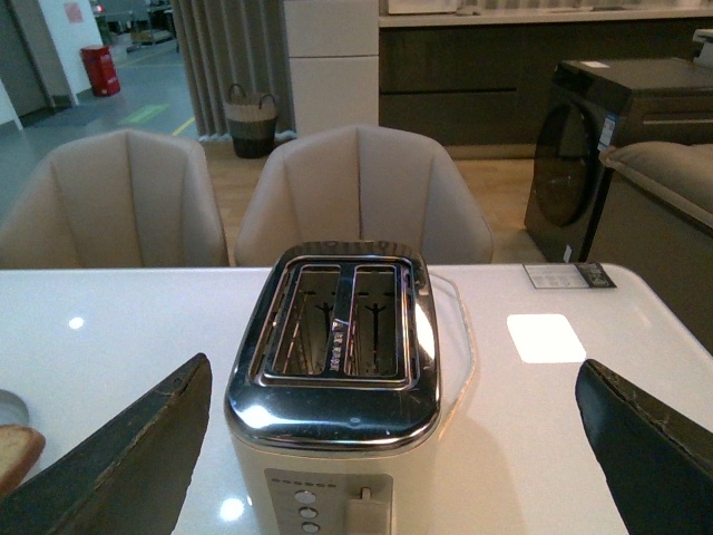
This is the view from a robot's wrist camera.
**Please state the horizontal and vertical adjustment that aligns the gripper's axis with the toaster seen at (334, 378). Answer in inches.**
The gripper should go 1 in to the left and 6 in down.

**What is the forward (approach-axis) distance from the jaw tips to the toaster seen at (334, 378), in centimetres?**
16 cm more.

